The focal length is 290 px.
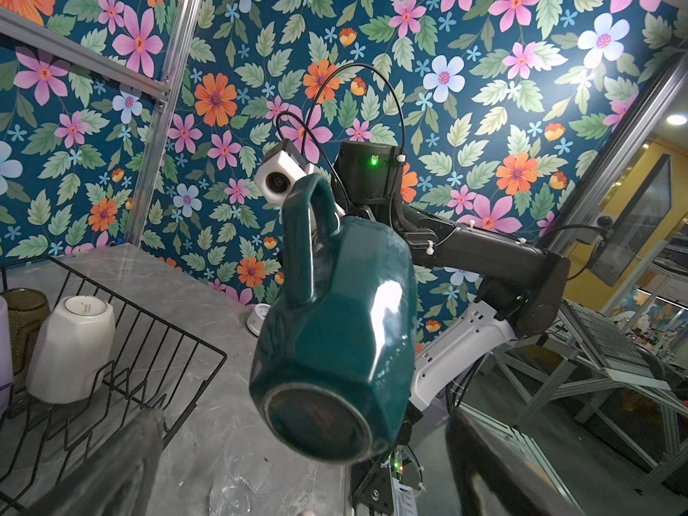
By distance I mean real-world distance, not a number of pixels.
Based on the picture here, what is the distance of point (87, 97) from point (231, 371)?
594 millimetres

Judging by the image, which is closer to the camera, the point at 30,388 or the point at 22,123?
the point at 30,388

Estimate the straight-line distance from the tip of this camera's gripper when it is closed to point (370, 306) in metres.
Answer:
0.054

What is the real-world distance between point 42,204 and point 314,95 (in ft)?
2.081

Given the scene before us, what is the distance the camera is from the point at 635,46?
0.679 metres

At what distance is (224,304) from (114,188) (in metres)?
0.399

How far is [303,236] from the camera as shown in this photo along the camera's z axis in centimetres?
13.3

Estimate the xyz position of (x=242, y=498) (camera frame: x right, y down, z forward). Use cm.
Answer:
(-13.8, 30.3, 36.8)

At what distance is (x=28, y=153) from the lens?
0.455m

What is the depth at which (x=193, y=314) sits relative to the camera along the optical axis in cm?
63.4

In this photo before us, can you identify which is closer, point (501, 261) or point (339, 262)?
point (339, 262)

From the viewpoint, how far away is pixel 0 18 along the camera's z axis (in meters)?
0.332

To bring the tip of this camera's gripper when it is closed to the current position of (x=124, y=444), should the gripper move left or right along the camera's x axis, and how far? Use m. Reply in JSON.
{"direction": "left", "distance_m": 0.042}

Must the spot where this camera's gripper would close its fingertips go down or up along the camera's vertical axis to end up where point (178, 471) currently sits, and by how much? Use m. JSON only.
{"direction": "down", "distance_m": 0.215}

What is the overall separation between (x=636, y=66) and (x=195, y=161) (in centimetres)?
101.5

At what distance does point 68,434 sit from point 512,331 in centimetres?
62.6

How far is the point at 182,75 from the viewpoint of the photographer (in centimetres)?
70.3

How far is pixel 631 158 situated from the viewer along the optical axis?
2.308ft

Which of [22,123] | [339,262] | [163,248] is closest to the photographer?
[339,262]

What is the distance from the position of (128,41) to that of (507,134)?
33.62 inches

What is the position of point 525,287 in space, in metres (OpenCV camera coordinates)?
(0.256, 0.041, 0.454)

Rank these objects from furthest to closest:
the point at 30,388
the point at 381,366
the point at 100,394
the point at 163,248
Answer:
the point at 163,248, the point at 100,394, the point at 30,388, the point at 381,366

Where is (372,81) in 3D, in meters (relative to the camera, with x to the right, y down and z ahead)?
(0.060, -0.391, 0.702)

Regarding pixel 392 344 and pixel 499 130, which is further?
pixel 499 130

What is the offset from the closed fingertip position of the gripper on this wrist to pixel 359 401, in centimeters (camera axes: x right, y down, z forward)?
(1.9, 0.0, 1.9)

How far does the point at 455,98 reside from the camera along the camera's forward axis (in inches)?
27.81

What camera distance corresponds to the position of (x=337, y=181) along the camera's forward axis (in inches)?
13.07
